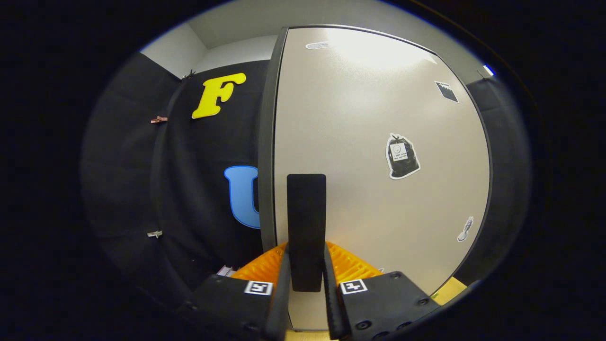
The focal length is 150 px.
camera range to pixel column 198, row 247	53.8 cm.
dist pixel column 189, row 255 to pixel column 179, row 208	29.4 cm.
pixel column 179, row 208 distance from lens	53.4 cm.
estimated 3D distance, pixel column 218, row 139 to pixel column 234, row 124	10.2 cm.
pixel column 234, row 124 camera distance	57.8 cm.
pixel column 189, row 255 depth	51.7 cm.
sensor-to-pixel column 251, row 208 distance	57.2 cm.
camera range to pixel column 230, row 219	57.3 cm.
